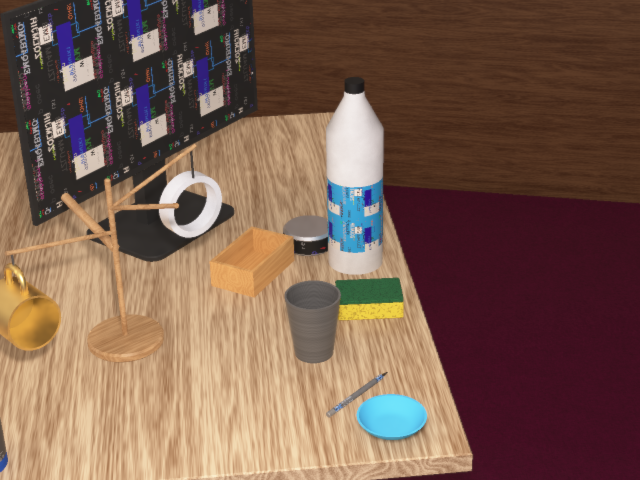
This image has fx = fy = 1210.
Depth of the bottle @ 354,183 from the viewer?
1.83 m

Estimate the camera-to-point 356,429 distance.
1.57 m

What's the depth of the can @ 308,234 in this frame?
1.96 m

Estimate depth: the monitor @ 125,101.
1.91 m

